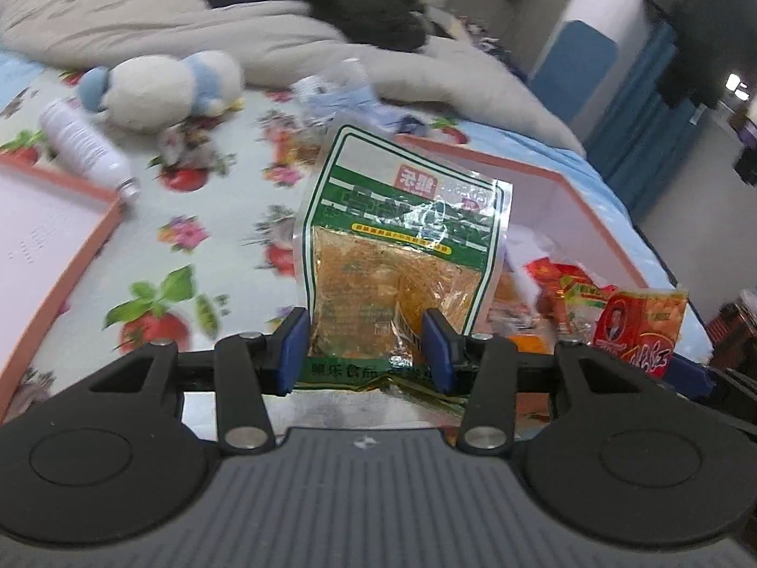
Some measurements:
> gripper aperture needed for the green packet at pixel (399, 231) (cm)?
Something like 9.8 cm.
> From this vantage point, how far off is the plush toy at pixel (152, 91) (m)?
Close to 0.457 m.
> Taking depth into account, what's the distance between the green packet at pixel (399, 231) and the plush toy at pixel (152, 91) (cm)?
My estimate is 43.3 cm.
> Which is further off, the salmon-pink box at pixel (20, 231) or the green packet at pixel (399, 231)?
The salmon-pink box is further away.
